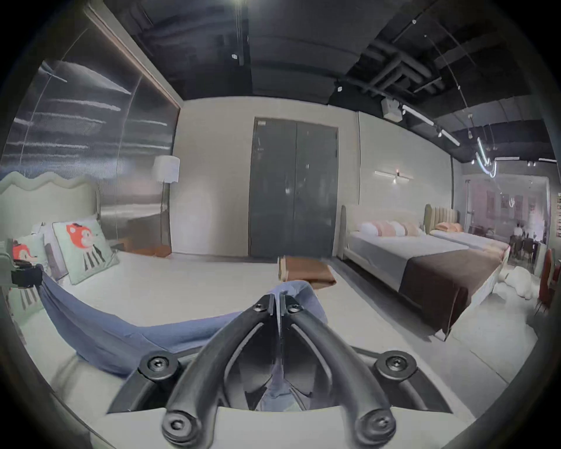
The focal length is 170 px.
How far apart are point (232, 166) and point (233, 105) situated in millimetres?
1134

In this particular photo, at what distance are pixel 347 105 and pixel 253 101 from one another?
1777mm

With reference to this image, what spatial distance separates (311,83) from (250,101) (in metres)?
1.053

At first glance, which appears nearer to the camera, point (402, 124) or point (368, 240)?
point (368, 240)

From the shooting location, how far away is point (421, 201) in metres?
2.855

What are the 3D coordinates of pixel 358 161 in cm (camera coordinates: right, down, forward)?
(139.0, -114.0, 262.9)

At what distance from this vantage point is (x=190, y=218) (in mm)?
2446

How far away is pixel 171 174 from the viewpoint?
1673mm

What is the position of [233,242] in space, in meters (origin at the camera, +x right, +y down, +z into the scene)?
(-0.754, 0.278, 2.606)

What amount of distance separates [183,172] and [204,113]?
108.0 centimetres

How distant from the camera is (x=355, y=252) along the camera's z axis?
2269 mm

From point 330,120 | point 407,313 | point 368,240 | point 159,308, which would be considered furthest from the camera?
point 330,120

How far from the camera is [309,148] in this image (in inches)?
99.21

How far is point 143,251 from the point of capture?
1335 mm

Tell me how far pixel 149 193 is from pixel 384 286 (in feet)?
10.872

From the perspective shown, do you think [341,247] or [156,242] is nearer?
[156,242]

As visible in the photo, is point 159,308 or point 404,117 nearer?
point 159,308

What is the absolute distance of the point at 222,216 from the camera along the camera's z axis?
8.269 feet

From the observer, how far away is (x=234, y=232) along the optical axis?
2.583 meters

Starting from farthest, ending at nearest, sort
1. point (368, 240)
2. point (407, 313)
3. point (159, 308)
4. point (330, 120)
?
1. point (330, 120)
2. point (368, 240)
3. point (407, 313)
4. point (159, 308)

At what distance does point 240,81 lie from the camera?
2.192 meters

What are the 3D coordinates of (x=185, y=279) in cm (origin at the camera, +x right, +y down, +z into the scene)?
(-49.9, 27.9, 74.9)

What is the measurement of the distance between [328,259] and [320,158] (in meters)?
1.684
